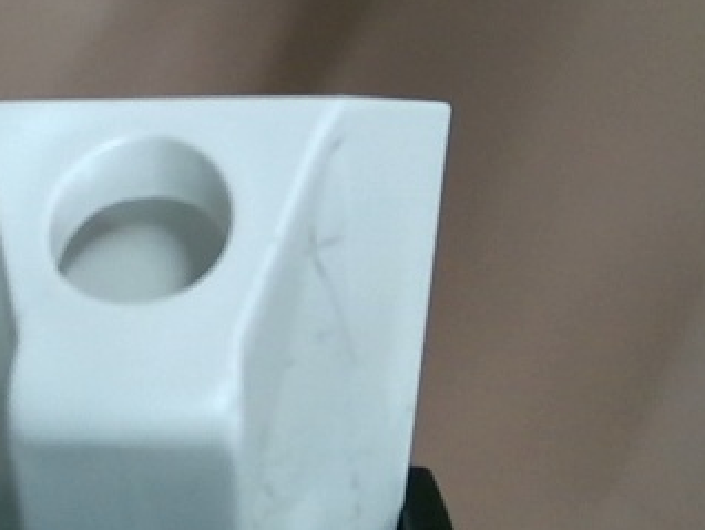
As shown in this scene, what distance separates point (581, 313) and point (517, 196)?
0.311 feet

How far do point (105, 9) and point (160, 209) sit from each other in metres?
0.419

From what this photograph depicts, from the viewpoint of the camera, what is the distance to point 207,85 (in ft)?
1.700

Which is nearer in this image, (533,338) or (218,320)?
(218,320)

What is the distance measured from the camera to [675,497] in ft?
2.145

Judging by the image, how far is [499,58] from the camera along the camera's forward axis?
592mm

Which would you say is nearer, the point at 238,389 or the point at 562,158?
the point at 238,389

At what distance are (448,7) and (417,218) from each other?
0.477m

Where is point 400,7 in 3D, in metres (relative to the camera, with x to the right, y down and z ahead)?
(0.031, -0.170, 0.564)

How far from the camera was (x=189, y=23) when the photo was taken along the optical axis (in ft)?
1.683

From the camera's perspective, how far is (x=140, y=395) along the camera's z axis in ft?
0.336

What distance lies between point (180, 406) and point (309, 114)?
1.75 inches

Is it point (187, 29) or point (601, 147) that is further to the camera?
point (601, 147)

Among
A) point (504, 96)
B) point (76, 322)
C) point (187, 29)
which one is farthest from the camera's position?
point (504, 96)

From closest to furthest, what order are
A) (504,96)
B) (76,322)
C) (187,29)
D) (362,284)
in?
(76,322), (362,284), (187,29), (504,96)

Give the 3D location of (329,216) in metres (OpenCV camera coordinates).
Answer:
(-0.003, -0.007, 0.121)

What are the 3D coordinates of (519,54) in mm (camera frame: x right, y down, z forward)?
(113, -145, 598)

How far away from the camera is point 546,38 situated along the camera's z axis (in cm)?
60.5

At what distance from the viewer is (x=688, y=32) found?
0.650 meters

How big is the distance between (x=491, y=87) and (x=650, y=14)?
0.470 feet

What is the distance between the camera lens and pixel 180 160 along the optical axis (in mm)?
117

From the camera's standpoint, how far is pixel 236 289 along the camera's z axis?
11.1 centimetres
